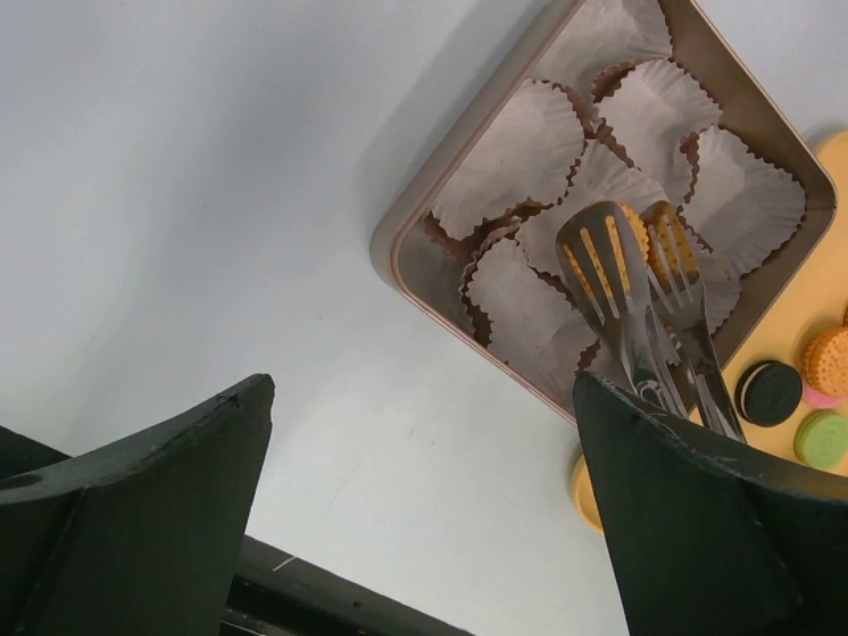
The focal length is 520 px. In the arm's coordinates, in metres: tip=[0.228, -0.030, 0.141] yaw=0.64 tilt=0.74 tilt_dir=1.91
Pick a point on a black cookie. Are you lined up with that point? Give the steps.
Black cookie: at (770, 390)
Spot straight below the gripper: (360, 312)
Error right in the image ≈ 0.270 m
Error up in the image ≈ -0.065 m
Image right, in the arm's axes = (cos(yaw), sin(yaw)) = (cos(0.64), sin(0.64)) = (0.802, 0.597)
Image up, in the arm's axes = (-sin(yaw), cos(yaw)) = (-0.597, 0.802)
Move = error right · image right + error up · image up = 0.270 · (0.802, 0.597) + (-0.065) · (-0.597, 0.802) = (0.255, 0.109) m
Target = tip + move = (0.228, -0.030) + (0.255, 0.109) = (0.483, 0.079) m
Distance to move = √(0.255² + 0.109²) = 0.277 m
Lined up (within 0.02 m)? 0.277 ≥ 0.02, so no
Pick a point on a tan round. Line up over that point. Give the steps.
Tan round: at (826, 357)
Spot straight below the gripper: (360, 312)
Error right in the image ≈ 0.307 m
Error up in the image ≈ -0.043 m
Image right, in the arm's axes = (cos(yaw), sin(yaw)) = (cos(0.64), sin(0.64)) = (0.802, 0.597)
Image up, in the arm's axes = (-sin(yaw), cos(yaw)) = (-0.597, 0.802)
Move = error right · image right + error up · image up = 0.307 · (0.802, 0.597) + (-0.043) · (-0.597, 0.802) = (0.272, 0.149) m
Target = tip + move = (0.228, -0.030) + (0.272, 0.149) = (0.500, 0.119) m
Distance to move = √(0.272² + 0.149²) = 0.310 m
Already lined up (within 0.02 m)? 0.310 ≥ 0.02, so no
